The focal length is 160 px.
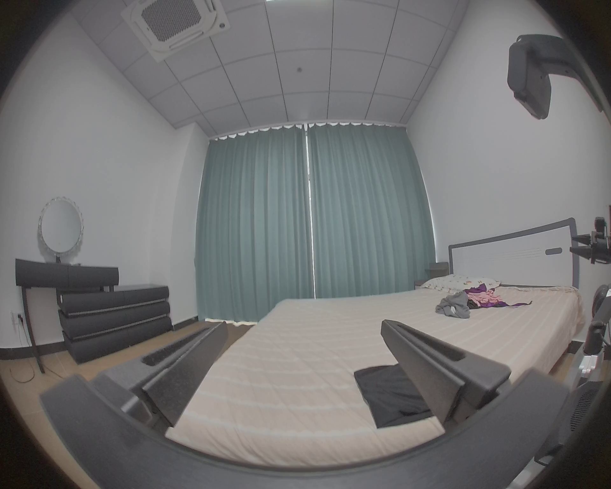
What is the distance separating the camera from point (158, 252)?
1.593 m

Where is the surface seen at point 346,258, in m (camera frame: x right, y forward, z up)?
(0.502, 1.924, -0.164)

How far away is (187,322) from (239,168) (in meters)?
2.210

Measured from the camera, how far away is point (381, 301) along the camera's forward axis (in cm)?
128.6

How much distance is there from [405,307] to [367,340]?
2.013ft

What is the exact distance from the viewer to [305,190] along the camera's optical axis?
2061 mm

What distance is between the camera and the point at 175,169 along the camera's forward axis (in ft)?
5.737

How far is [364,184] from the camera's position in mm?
2036

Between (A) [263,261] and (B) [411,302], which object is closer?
(B) [411,302]

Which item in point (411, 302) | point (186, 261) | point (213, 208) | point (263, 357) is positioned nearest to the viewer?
point (263, 357)

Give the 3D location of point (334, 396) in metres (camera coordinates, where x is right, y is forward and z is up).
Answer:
(0.077, 0.321, -0.380)

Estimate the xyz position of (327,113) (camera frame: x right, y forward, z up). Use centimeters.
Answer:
(35.3, 203.2, 193.9)

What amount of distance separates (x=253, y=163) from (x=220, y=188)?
23.18 inches

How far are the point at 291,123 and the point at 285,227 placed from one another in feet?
5.529

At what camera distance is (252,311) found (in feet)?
6.262

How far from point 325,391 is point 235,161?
2.703m

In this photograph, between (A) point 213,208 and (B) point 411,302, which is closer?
(B) point 411,302

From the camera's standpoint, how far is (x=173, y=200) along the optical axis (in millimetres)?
1684

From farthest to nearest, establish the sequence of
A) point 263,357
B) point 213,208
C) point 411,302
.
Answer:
point 213,208 → point 411,302 → point 263,357

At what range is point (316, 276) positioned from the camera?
75.37 inches

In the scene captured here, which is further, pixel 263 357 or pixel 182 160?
pixel 182 160

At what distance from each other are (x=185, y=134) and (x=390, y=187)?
3066 millimetres

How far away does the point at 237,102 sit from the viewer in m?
1.701
